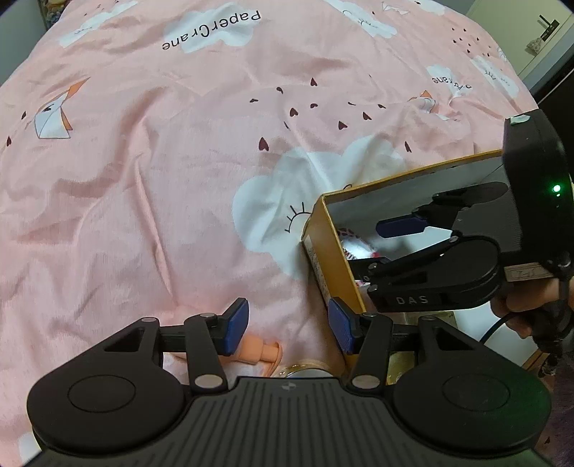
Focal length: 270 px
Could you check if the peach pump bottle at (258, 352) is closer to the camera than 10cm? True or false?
False
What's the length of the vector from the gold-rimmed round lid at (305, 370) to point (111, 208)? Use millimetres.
230mm
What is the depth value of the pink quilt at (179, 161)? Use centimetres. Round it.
23cm
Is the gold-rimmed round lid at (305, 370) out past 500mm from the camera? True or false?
False
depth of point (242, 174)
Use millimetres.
235mm
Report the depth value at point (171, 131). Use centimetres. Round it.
23cm
